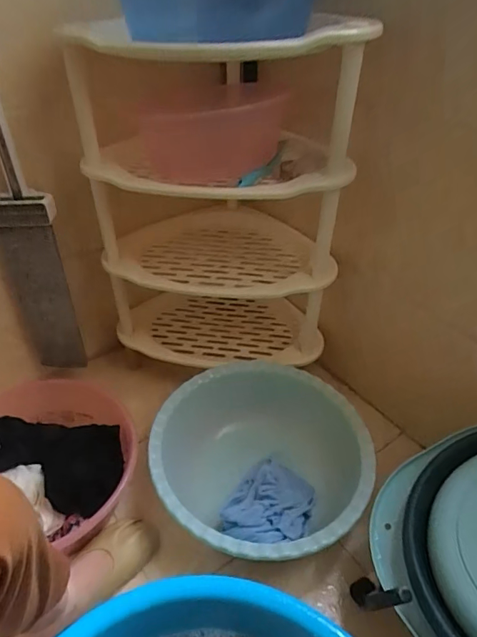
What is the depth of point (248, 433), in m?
0.733
